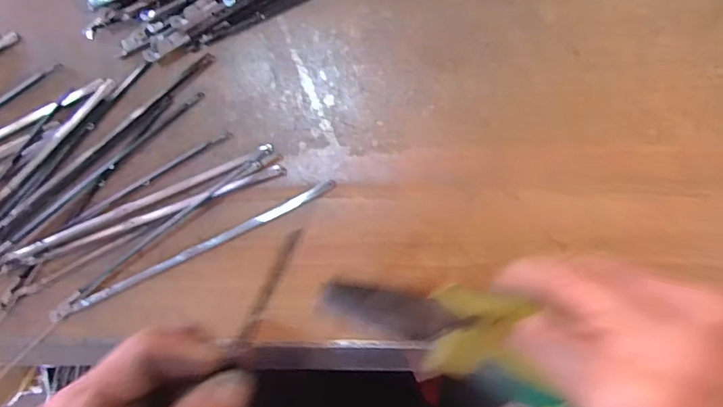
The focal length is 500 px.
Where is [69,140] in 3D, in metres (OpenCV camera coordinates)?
(-0.175, -0.037, 0.302)

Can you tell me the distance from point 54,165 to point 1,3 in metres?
0.102

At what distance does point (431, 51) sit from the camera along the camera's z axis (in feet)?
0.882

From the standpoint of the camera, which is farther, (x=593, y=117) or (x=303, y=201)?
(x=303, y=201)

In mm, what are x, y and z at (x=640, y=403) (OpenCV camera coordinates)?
(84, 60, 152)

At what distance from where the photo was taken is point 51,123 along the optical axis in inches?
11.79

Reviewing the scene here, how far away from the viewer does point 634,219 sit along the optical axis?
0.252 metres

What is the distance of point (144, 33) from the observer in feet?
0.938

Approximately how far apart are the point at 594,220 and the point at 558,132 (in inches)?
1.90

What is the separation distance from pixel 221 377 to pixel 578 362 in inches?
5.54

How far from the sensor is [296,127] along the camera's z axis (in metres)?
0.284

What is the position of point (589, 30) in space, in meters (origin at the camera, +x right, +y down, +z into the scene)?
(0.115, -0.087, 0.254)

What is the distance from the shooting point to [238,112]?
0.287m

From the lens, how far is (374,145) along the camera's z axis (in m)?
0.278

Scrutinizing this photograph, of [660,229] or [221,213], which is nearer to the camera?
[660,229]

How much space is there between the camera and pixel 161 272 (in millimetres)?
301

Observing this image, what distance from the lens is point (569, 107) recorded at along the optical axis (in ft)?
0.850

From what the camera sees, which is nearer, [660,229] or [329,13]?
[660,229]

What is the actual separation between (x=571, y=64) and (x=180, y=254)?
240mm

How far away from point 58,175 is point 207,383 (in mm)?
176

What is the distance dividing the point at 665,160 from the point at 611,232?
0.044 m
